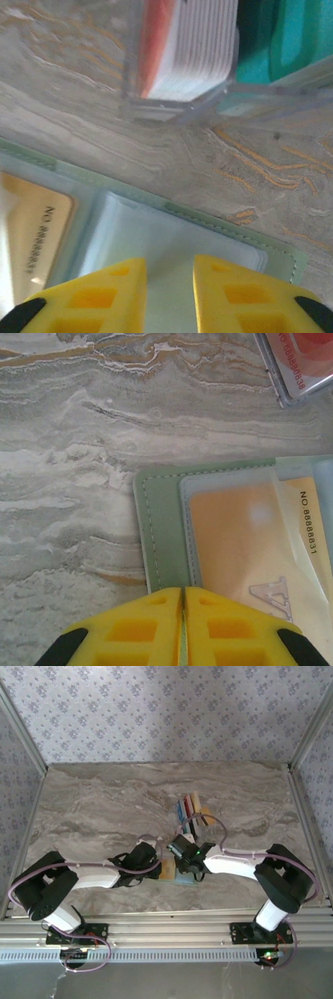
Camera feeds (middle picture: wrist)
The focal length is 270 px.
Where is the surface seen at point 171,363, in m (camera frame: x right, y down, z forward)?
(0.002, -0.053, 0.105)

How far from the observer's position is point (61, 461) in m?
0.088

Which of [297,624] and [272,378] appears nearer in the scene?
[297,624]

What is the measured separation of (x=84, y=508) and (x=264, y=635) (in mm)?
63

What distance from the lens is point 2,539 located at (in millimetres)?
81

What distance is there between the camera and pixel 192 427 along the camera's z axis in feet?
0.344

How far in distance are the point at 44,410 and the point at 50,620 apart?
0.065 m

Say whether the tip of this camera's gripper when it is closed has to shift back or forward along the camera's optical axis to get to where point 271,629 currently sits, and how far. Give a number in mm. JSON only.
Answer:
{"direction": "back", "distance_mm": 31}

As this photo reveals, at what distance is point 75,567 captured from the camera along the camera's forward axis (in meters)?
0.087

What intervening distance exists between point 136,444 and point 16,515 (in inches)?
1.74

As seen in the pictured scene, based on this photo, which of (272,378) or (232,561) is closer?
(232,561)

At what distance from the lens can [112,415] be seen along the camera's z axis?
9.5 cm

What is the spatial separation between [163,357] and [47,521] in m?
0.073

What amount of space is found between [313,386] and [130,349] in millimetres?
76

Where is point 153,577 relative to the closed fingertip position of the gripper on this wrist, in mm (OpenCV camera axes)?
(-10, -9, 1)

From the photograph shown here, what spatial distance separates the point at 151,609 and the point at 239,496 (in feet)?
0.166

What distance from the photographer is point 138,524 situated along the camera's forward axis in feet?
0.310

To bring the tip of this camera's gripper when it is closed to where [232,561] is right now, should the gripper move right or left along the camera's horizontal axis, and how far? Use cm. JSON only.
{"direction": "right", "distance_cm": 1.8}

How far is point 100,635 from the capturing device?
0.200ft

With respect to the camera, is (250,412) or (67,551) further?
(250,412)

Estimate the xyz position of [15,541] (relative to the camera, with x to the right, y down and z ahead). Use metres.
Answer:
(-0.045, 0.013, 0.082)

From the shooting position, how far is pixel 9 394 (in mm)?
85

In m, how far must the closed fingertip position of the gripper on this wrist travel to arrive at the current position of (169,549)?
0.019

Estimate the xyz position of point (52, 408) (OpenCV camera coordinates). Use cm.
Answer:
(-3.7, -2.9, 8.9)

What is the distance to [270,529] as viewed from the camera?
3.90 inches
